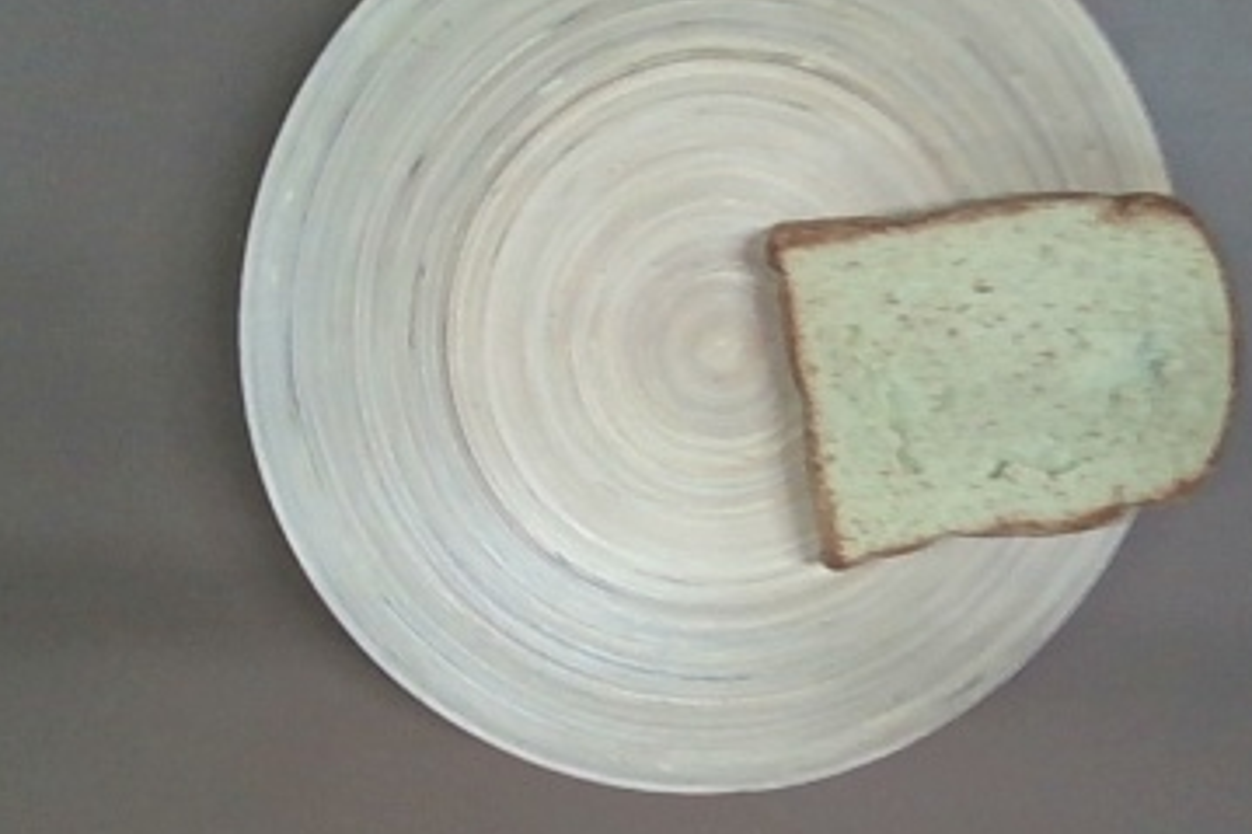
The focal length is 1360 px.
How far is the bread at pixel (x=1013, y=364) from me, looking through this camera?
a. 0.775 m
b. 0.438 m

b.

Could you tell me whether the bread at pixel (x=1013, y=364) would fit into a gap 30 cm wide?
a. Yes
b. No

a.

